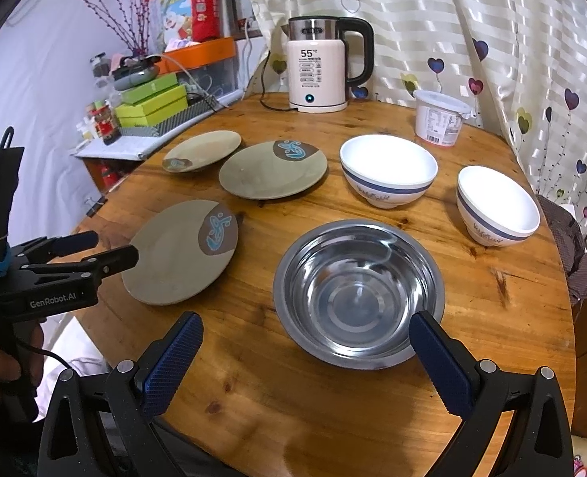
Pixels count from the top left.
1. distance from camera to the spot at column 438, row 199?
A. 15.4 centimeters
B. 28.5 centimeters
B
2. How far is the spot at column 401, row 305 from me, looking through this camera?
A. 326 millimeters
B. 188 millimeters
B
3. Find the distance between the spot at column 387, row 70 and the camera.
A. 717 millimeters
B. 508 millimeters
B
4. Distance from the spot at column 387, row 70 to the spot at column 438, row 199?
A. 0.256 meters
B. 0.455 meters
B
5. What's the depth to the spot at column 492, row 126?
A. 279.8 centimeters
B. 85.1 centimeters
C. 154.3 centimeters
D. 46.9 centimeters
D
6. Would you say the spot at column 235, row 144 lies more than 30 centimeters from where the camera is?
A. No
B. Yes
B
